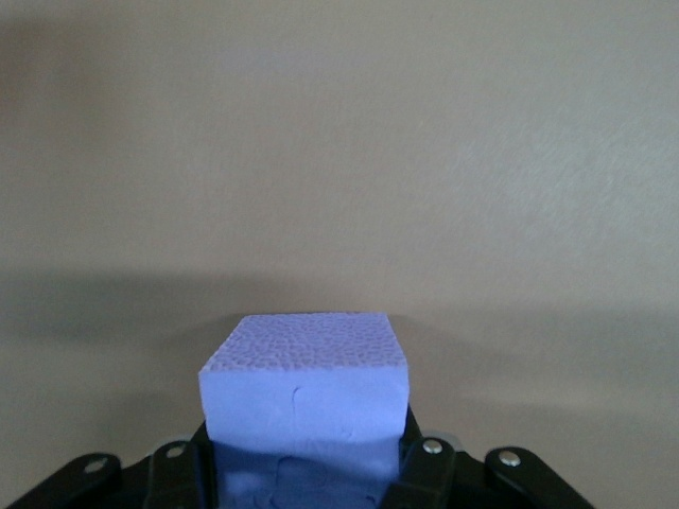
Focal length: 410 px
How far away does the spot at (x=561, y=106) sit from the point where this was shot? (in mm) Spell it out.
One hundred seventy-five millimetres.
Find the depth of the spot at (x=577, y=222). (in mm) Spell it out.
One hundred seventy-seven millimetres.
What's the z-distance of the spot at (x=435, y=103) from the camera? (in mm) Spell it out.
One hundred seventy-eight millimetres.
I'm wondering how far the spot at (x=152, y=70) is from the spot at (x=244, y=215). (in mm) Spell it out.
Seventy-nine millimetres.
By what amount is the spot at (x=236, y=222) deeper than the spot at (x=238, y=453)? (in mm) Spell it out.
Sixty-five millimetres.
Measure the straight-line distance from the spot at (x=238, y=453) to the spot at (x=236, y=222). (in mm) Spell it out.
Ninety-nine millimetres.
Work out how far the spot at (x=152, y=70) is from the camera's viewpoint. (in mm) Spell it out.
One hundred eighty-four millimetres.
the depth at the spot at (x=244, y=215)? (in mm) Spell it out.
One hundred eighty-four millimetres.
